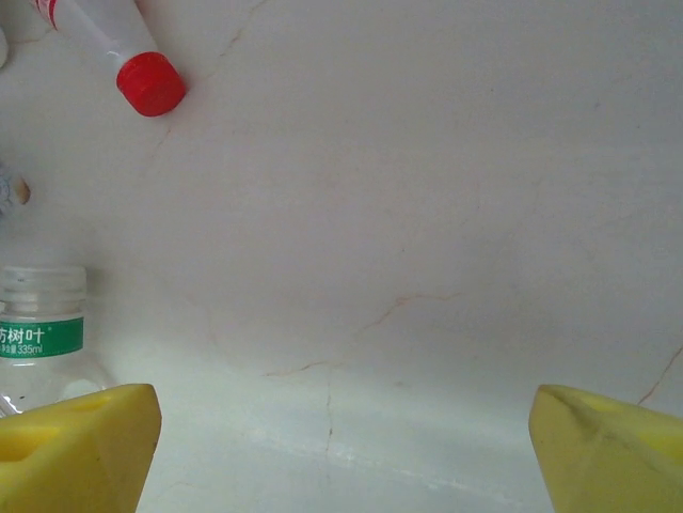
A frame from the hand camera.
### I'd like the distance from the camera to the red cap at <151, 84>. Answer in centimetres. Round it.
It's roughly 21cm from the lens.

### For this image, is the camera closer to the surface at <296, 36> or not, when compared with the surface at <570, 111>? Answer yes or no.
No

### How far away from the viewer does the surface at <30, 144> sit? Answer in centimetres. Round it.
27cm or so.

### How far is the red cap at <151, 84> to the green-labelled bottle at <37, 342>? Answer in centimetres. Round it.
They're about 15cm apart.

### Who's closer to the camera, the surface at <471, 476> or the surface at <189, 386>?
The surface at <471, 476> is in front.

### Guess how far the green-labelled bottle at <37, 342> is from the lens. Answer in centimetres. Round it.
Somewhere near 22cm.

